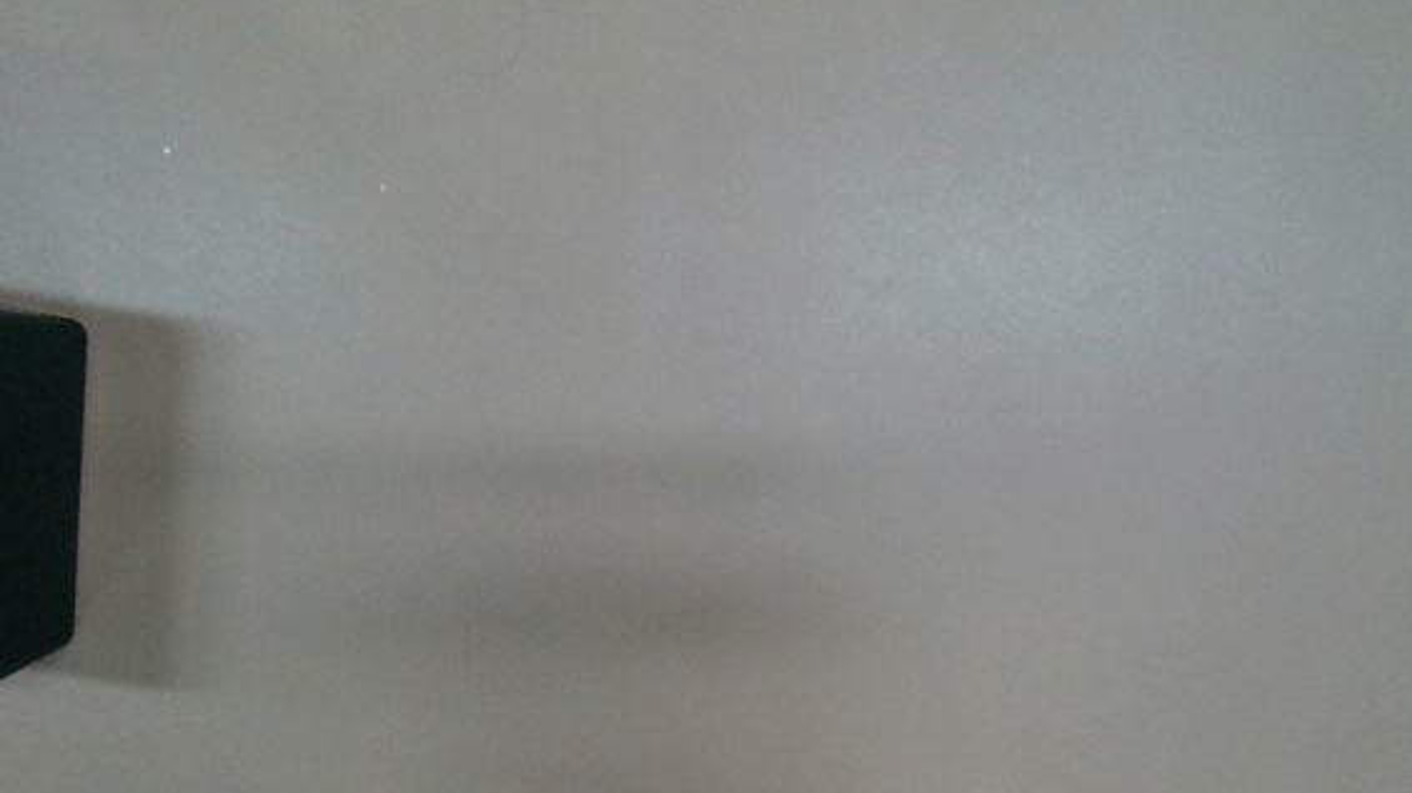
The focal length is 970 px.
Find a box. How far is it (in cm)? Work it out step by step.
Position in the image: (36, 494)
Edge pixels: (43, 313), (43, 656)
Apparent size = 656 - 313 = 343 px
Physical size ≈ 22.3 cm
Depth = focal length * physical size / apparent size = 970 * 22.3 / 343 = 63.1 cm
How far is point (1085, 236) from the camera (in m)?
0.589
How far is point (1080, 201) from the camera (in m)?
0.586
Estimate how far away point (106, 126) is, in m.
0.602
